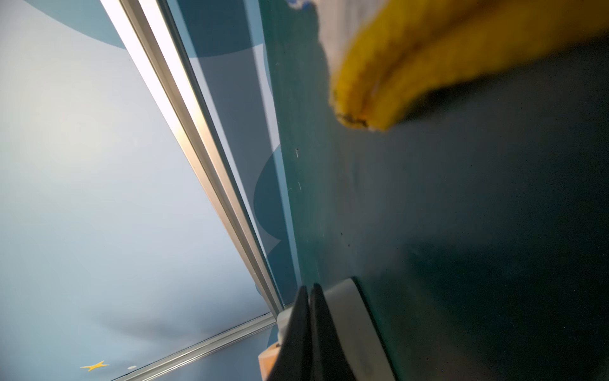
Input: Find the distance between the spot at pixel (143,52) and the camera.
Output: About 15.4 centimeters from the camera.
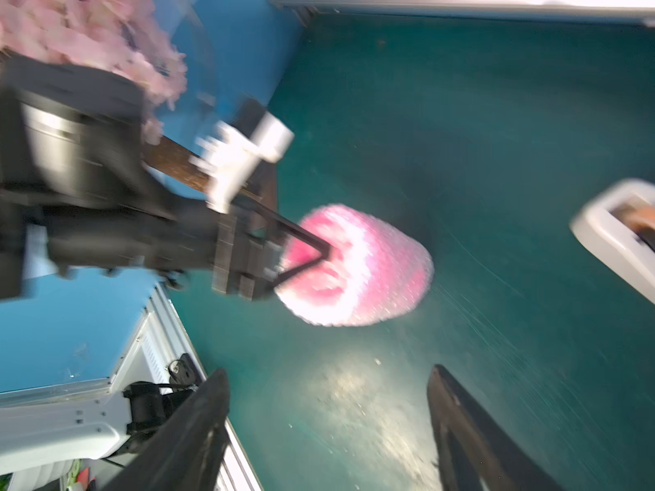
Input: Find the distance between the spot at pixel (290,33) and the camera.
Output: About 60.2 centimeters from the camera.
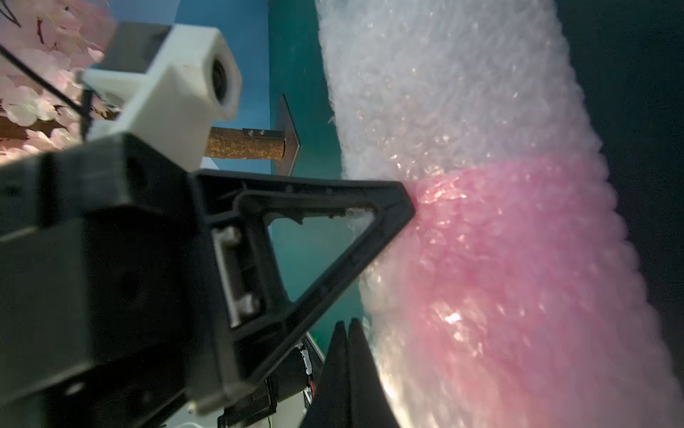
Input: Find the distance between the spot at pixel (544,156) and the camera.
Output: About 8.2 centimeters from the camera.
